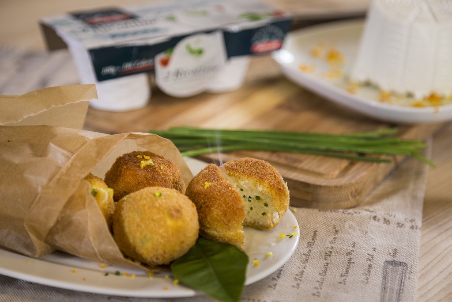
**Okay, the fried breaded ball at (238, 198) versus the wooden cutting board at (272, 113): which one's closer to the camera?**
The fried breaded ball.

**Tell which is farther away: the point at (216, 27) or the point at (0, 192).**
The point at (216, 27).

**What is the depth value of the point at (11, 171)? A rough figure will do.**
37 centimetres.

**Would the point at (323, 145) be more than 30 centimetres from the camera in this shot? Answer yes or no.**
Yes.

